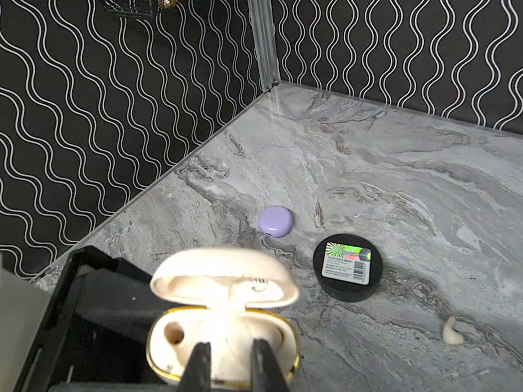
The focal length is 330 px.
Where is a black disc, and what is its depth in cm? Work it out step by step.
Location: (348, 267)
Endpoints: (334, 298), (359, 236)
Size in the image = √((359 - 334)² + (298 - 236)²) = 67 px
Real size ≈ 8.3 cm
Depth = focal length × real size / size in the image = 330 × 8.3 / 67 = 40.9 cm
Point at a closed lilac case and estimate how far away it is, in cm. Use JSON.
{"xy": [277, 220], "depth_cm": 49.1}
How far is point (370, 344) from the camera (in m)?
0.363
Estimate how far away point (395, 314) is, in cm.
37.9
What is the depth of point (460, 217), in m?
0.452
